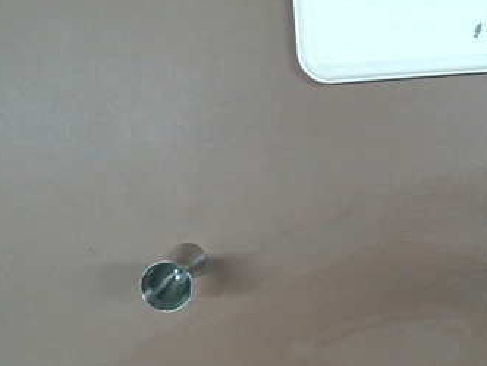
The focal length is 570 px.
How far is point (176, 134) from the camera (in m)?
0.616
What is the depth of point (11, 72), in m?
0.604
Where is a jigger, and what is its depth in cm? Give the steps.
Position in the image: (166, 280)
Endpoints: (149, 264), (193, 285)
Size in the image = sqrt((193 - 149)^2 + (285 - 264)^2) = 49 px
Real size: about 4.4 cm
Distance from the camera = focal length * real size / size in the image = 570 * 4.4 / 49 = 51.2 cm
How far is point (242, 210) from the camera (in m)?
0.627
